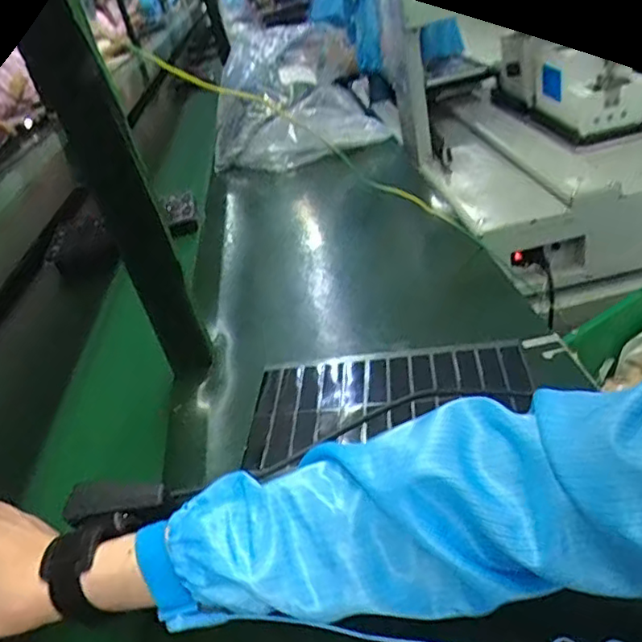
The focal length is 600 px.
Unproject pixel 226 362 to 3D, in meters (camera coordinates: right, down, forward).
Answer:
(-0.099, 0.044, 0.632)

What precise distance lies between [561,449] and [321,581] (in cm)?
14.6

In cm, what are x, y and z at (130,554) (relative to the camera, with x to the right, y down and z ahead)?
(-11.3, 13.9, 35.5)

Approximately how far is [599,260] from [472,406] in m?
0.757

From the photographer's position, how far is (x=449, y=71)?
1192 mm

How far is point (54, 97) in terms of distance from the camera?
530 mm

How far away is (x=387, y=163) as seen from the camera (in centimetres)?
102.3

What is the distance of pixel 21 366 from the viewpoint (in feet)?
3.071

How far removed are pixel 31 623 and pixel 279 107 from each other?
919 millimetres

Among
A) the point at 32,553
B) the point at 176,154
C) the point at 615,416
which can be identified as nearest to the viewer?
the point at 615,416

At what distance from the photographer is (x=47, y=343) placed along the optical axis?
3.113 ft

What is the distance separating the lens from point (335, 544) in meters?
0.326

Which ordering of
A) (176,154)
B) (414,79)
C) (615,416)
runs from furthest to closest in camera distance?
1. (176,154)
2. (414,79)
3. (615,416)

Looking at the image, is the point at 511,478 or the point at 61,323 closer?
the point at 511,478

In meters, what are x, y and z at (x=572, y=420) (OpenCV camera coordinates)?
(0.122, 0.049, 0.290)

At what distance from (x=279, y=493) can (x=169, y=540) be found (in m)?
0.074

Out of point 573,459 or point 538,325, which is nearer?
point 573,459

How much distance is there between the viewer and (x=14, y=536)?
15.08 inches

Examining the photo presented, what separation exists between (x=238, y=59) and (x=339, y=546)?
1.114 m

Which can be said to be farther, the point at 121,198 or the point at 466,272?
the point at 466,272

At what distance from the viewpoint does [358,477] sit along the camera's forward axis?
329 millimetres

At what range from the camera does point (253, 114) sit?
1.072m

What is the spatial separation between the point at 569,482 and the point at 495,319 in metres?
0.791
